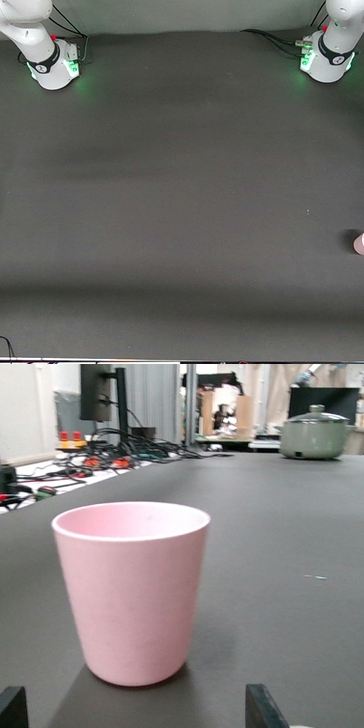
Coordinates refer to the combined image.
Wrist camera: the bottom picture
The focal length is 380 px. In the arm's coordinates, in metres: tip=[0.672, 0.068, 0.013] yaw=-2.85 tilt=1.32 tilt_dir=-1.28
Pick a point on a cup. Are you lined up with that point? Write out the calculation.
Cup: pixel (130, 591)
Going straight down, the gripper lands at: (139, 724)
Error right in the picture ≈ -0.003 m
Error up in the picture ≈ 0.015 m
Picture right, in the arm's axes = (cos(yaw), sin(yaw)) = (cos(-2.85), sin(-2.85)) = (-0.958, -0.287)
Picture up, in the arm's axes = (-sin(yaw), cos(yaw)) = (0.287, -0.958)
Move = error right × picture right + error up × picture up = -0.003 × (-0.958, -0.287) + 0.015 × (0.287, -0.958) = (0.007, -0.014) m
New position = tip + move = (0.672, 0.068) + (0.007, -0.014) = (0.679, 0.054) m
Length of the move = √(0.007² + (-0.014)²) = 0.016 m
Lined up (within 0.02 m)? 0.016 < 0.02, so yes
